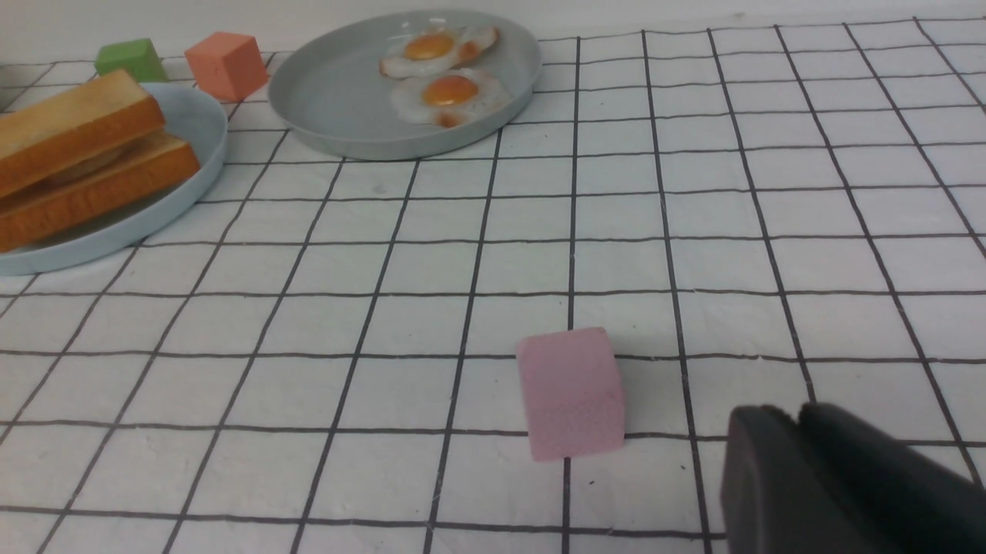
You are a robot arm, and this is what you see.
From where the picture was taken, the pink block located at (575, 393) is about 24.7 centimeters away.
